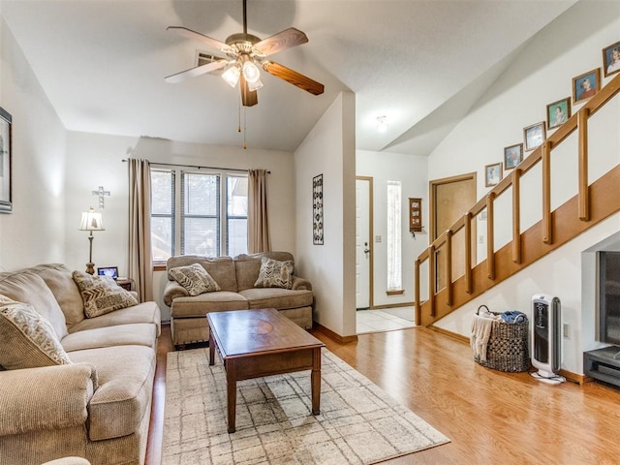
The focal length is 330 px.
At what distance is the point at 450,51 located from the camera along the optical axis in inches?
125

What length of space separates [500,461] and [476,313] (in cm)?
203

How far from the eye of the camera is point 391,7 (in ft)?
8.70

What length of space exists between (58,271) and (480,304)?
4.19 m

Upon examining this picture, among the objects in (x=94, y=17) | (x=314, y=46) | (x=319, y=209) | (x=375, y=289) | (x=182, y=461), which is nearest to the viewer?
(x=182, y=461)

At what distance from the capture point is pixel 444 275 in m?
5.31

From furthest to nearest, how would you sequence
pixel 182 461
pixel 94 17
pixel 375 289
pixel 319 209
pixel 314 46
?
pixel 375 289
pixel 319 209
pixel 314 46
pixel 94 17
pixel 182 461

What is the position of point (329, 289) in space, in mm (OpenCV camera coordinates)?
(247, 705, 4074)

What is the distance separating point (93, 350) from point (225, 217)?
3.06 m

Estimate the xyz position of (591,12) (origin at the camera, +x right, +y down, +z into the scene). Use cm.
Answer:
(300, -235, 350)

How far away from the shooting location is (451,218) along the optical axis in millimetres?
5441

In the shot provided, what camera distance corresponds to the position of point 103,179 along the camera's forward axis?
171 inches

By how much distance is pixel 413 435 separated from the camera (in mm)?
1959

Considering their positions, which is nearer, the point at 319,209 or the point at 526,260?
the point at 526,260

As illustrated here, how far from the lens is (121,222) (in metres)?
4.43

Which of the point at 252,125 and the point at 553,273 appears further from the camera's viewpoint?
the point at 252,125

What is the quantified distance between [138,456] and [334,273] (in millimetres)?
2693

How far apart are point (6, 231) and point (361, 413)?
9.38ft

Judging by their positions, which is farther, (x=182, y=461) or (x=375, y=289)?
(x=375, y=289)

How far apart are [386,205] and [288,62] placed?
304 cm

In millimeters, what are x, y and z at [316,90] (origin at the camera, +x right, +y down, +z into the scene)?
(52, -1165, 2688)

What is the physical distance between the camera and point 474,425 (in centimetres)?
207

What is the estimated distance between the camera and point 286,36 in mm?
2100
